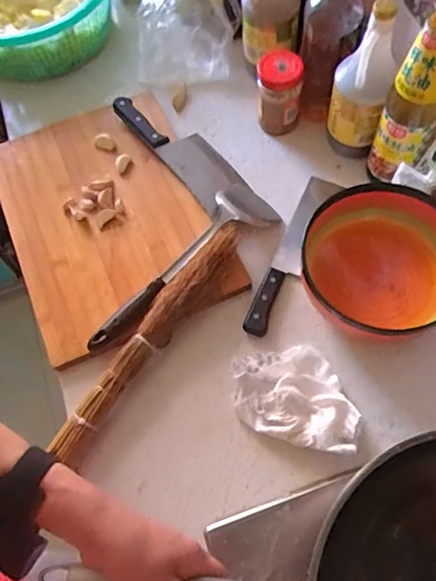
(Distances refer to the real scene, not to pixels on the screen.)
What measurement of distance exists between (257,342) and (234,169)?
286mm

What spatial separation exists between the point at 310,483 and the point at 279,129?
0.532m

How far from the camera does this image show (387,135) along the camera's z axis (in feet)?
2.147

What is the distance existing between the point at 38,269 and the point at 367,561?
0.541 metres

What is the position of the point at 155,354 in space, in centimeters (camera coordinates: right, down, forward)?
(-7.9, 8.1, 63.1)

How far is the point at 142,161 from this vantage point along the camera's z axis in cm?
76.2

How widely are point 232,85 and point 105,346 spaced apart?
0.552 m

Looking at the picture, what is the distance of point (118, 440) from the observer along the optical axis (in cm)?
60.1

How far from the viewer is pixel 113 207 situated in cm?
72.9

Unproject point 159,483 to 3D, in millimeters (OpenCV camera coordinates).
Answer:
(-69, 226, 575)

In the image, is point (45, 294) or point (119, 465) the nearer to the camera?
point (119, 465)

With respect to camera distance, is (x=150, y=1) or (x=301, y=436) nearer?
(x=301, y=436)

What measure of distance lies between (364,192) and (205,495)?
0.427 metres

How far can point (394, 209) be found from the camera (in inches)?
25.90

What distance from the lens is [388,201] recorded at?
2.144 feet

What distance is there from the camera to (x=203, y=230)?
0.691m

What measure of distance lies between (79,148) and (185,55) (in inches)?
9.33

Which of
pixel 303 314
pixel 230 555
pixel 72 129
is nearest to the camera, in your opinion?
pixel 230 555

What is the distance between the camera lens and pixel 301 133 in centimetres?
79.5

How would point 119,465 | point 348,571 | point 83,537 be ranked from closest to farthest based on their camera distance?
point 83,537 → point 348,571 → point 119,465

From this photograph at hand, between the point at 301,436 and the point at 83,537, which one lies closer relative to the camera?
the point at 83,537

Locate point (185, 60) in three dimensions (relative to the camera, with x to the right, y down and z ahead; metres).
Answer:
(-0.054, -0.381, 0.843)

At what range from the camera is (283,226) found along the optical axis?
28.37 inches
